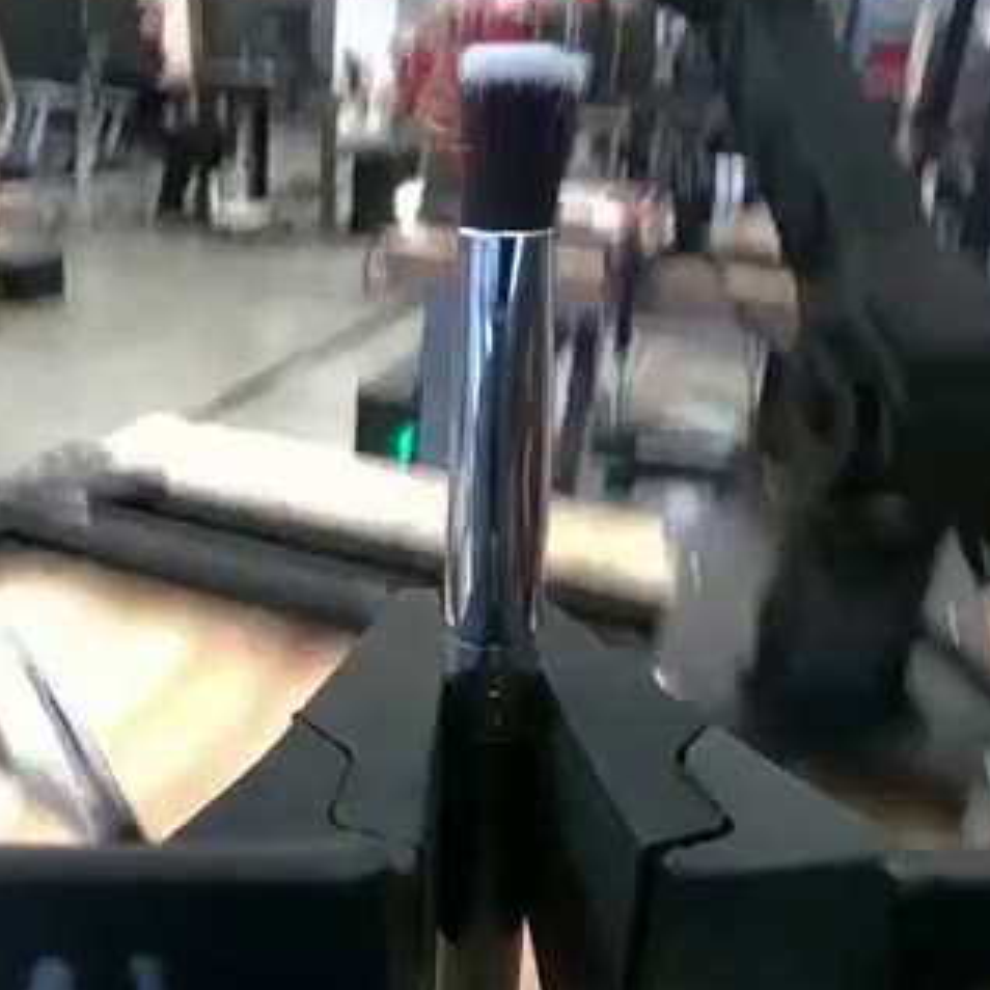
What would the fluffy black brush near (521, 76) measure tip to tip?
1.3cm.
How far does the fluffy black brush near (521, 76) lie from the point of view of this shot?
7.1cm.
